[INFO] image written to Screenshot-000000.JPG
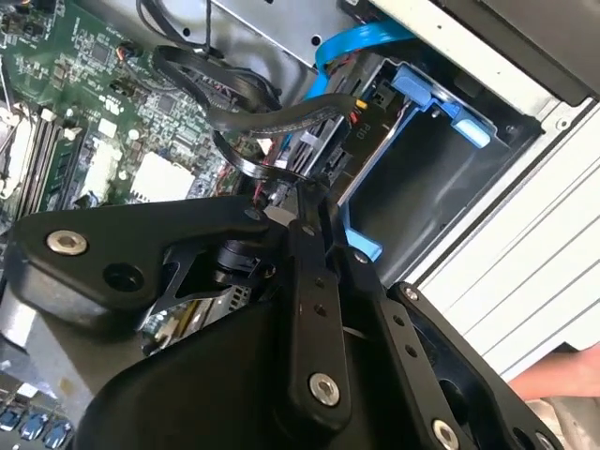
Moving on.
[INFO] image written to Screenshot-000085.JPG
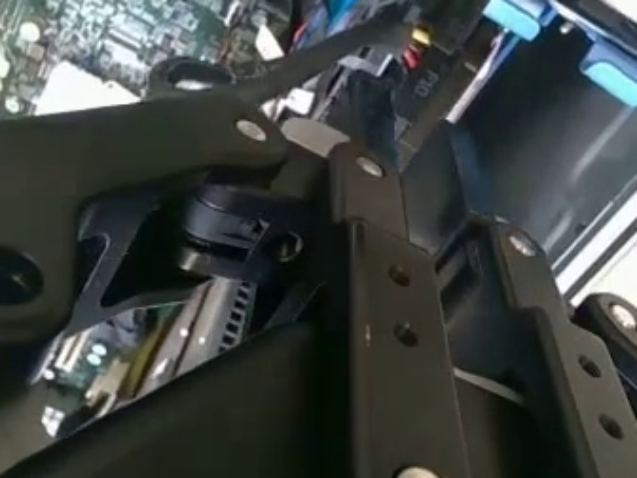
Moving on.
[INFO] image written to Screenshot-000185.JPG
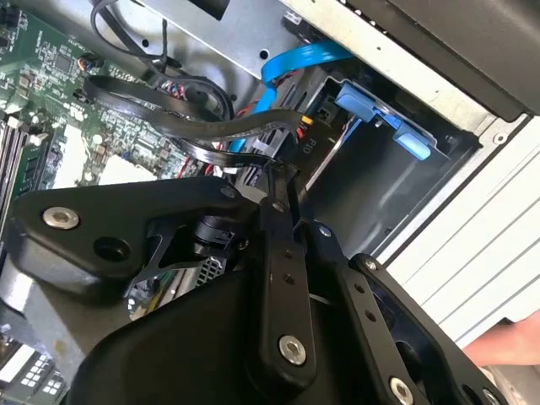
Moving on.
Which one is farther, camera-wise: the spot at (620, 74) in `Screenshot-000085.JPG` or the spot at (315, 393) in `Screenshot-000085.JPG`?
The spot at (620, 74) in `Screenshot-000085.JPG`, by depth.
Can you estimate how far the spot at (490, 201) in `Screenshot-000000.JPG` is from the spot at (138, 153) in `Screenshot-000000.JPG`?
About 27.5 cm apart.
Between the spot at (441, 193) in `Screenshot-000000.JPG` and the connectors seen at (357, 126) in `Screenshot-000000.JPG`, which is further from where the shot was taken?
The spot at (441, 193) in `Screenshot-000000.JPG` is the more distant one.
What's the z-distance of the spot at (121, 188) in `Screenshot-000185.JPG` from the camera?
8.9 cm or so.
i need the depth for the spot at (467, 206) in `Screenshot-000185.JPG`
Somewhere near 32.5 cm.
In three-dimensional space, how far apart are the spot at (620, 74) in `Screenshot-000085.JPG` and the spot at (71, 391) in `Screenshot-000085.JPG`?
Best guess: 38.4 cm.
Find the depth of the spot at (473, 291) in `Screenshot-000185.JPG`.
It's roughly 37.4 cm from the lens.
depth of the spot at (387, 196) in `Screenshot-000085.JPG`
It's about 11.8 cm away.
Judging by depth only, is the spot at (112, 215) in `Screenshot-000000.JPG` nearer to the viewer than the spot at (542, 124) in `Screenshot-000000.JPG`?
yes
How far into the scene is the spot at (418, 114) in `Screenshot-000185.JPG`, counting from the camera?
Approximately 14.3 cm.
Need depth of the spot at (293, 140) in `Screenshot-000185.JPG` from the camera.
That's 15.8 cm.
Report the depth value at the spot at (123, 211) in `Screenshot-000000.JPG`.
Estimated at 8.6 cm.
